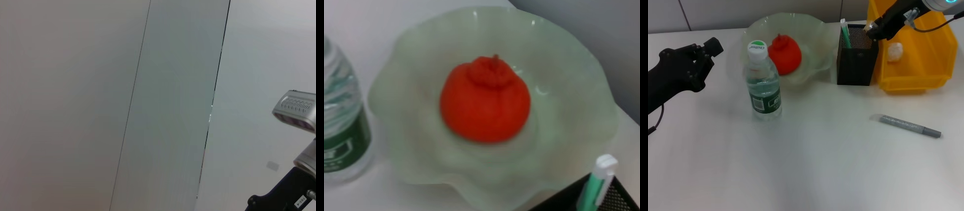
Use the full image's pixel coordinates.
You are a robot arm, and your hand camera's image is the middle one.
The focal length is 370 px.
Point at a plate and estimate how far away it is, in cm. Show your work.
Pixel: (582, 77)
Endpoints: (389, 150), (601, 65)
Apparent size = √((601 - 389)² + (150 - 65)²) = 228 px
Real size ≈ 21.6 cm
Distance = focal length · real size / apparent size = 370 · 21.6 / 228 = 35.1 cm
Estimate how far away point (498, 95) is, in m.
0.332
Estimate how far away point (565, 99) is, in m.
0.389
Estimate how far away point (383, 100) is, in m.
0.315
